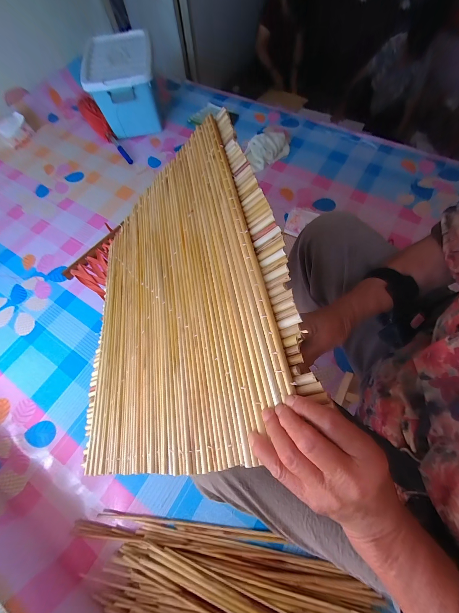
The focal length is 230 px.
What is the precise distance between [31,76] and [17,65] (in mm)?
51

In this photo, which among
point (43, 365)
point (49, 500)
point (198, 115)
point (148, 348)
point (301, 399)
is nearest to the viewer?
point (301, 399)

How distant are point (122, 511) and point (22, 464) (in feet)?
1.02

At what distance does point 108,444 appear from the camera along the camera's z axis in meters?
0.35

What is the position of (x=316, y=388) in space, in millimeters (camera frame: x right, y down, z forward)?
(80, 75, 208)

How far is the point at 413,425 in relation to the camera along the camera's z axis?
254 mm

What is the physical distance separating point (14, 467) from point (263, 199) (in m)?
0.91

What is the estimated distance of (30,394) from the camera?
2.235 feet

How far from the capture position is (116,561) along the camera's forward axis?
0.52m

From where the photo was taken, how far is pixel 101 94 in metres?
0.91

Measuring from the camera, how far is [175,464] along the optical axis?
26.3 centimetres

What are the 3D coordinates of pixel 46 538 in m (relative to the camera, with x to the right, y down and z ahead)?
(-0.427, 0.543, 0.533)

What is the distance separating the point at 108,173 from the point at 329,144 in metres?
0.94

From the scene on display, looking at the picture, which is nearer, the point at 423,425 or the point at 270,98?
the point at 423,425

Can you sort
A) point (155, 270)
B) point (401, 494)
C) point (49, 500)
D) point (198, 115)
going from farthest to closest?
point (198, 115), point (49, 500), point (155, 270), point (401, 494)

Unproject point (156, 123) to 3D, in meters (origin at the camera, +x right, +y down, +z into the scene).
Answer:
(-0.333, -0.831, 1.037)

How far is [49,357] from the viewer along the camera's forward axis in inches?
28.55

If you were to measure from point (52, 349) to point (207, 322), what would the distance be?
2.318ft

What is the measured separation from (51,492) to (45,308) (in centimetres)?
54.1

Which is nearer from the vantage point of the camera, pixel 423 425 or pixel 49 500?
pixel 423 425

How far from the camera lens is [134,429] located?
1.072ft

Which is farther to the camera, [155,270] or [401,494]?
[155,270]

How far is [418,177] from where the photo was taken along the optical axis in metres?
0.87
